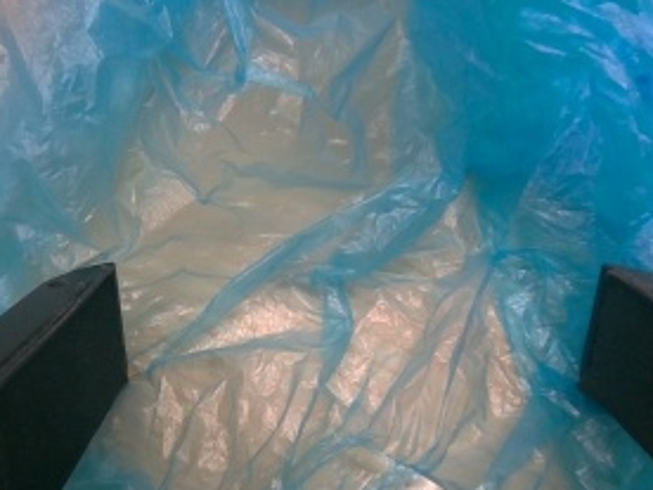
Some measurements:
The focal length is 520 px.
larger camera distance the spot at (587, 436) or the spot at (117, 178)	the spot at (117, 178)
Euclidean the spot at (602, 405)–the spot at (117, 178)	113 millimetres
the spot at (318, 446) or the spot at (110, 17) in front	the spot at (318, 446)
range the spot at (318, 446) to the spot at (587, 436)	47 millimetres
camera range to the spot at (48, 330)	68 millimetres
